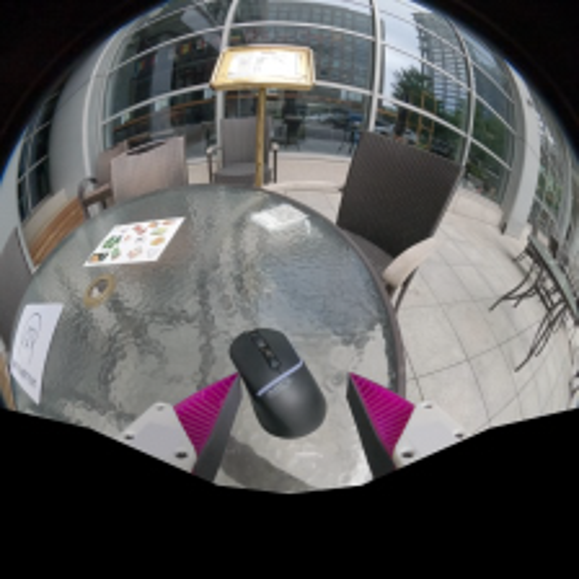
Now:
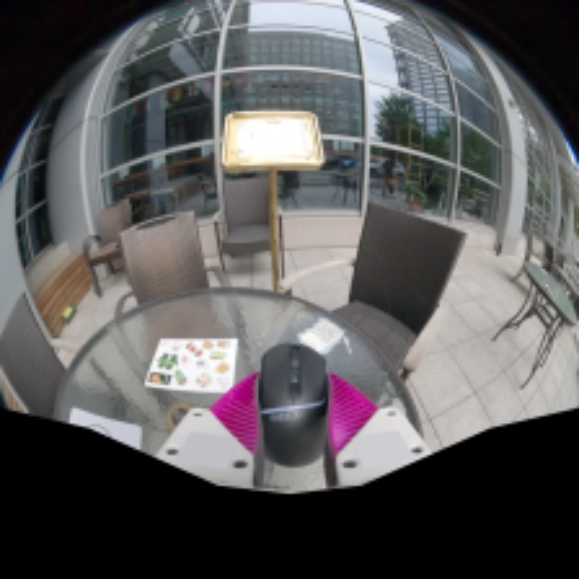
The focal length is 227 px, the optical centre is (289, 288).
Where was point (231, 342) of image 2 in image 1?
[177, 220]
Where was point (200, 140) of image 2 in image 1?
[203, 84]
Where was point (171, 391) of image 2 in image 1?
[102, 266]
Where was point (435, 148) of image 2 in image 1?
[446, 115]
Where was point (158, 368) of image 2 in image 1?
[101, 249]
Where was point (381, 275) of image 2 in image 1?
[371, 201]
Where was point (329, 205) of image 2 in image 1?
[331, 151]
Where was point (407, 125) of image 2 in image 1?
[420, 92]
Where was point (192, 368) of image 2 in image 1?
[130, 244]
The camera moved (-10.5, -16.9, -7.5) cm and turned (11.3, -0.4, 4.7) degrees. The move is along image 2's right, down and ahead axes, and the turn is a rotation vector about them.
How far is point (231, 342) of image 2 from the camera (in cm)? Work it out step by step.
Match in image 1: (177, 220)
Lens distortion: too large to triangulate
Depth by eye ≈ 52.5 cm
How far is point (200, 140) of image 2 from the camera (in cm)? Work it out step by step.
Match in image 1: (203, 84)
Lens distortion: too large to triangulate
Depth by eye ≈ 216.0 cm
